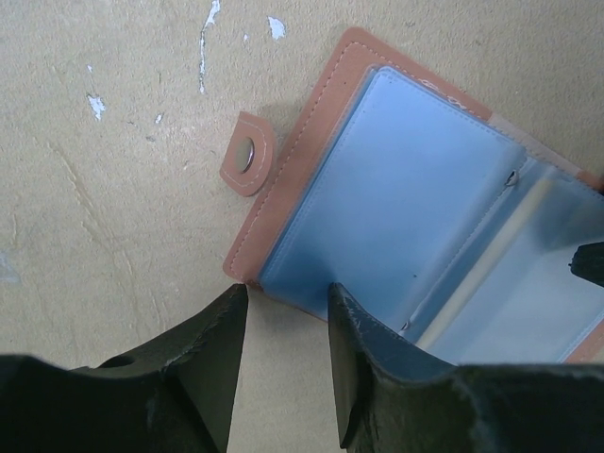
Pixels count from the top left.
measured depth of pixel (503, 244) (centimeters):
13.8
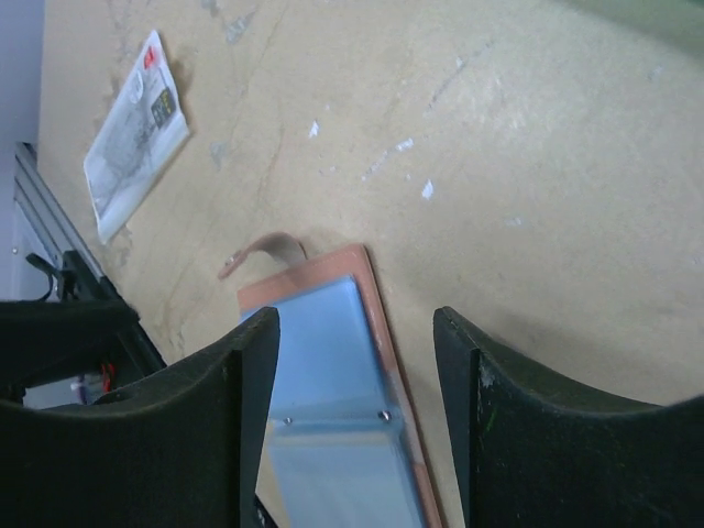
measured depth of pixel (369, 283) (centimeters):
19.6
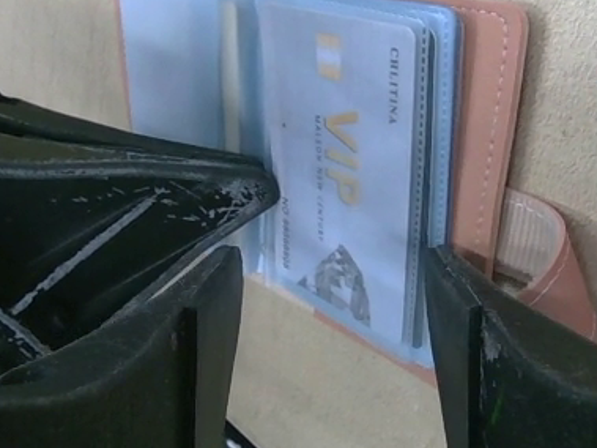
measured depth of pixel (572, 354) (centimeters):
8.1
